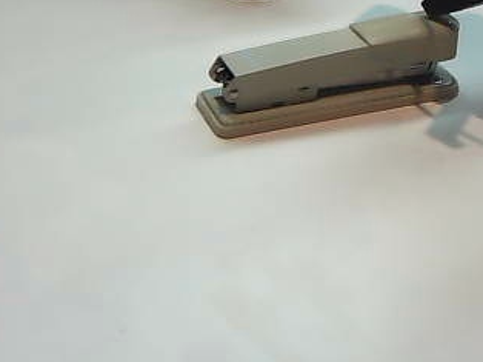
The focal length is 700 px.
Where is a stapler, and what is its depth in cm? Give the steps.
Position in the image: (377, 65)
Opposite edges: (198, 95), (455, 52)
Span in the image = sqrt((455 - 198)^2 + (95 - 52)^2) = 261 px
Real span: about 15.3 cm
Depth = focal length * real span / span in the image = 700 * 15.3 / 261 = 41.0 cm
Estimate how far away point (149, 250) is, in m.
0.286
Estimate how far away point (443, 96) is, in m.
0.421
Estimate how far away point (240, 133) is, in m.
0.357
